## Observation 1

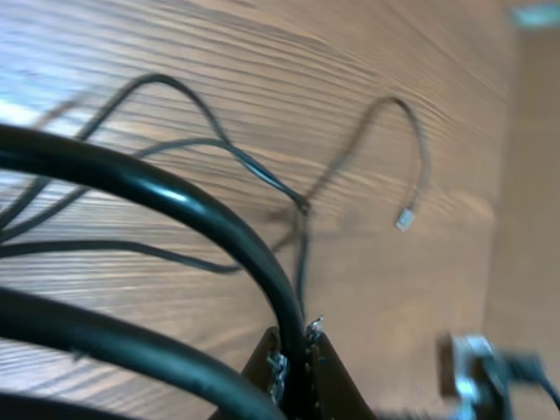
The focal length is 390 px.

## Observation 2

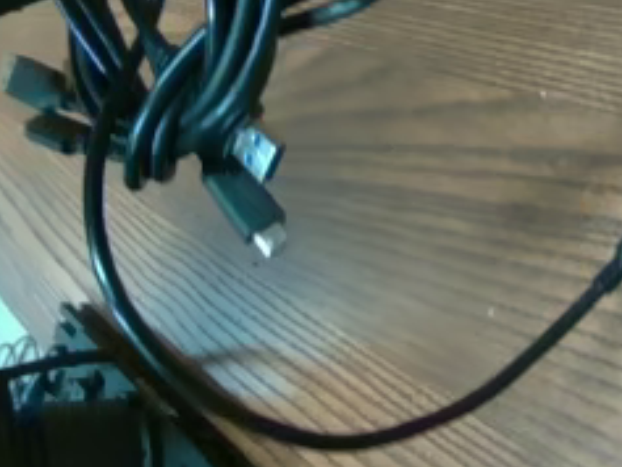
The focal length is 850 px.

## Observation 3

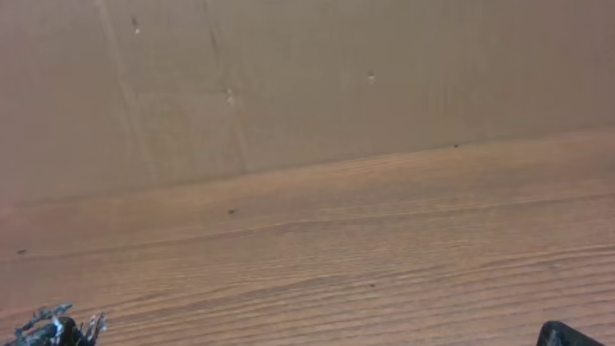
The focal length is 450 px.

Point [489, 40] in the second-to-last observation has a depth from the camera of 0.33 metres.
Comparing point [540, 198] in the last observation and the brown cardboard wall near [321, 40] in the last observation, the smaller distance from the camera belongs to point [540, 198] in the last observation.
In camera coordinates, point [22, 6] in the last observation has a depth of 0.59 metres.
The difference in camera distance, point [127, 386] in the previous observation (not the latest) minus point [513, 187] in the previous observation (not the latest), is 0.16 metres.
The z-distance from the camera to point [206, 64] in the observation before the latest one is 0.19 metres.
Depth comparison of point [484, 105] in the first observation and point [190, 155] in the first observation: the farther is point [484, 105] in the first observation.
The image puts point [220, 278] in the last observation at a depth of 0.44 metres.
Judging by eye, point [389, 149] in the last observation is 0.62 metres from the camera.
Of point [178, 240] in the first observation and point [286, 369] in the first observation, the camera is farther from point [178, 240] in the first observation.
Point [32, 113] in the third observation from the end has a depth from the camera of 0.24 metres.
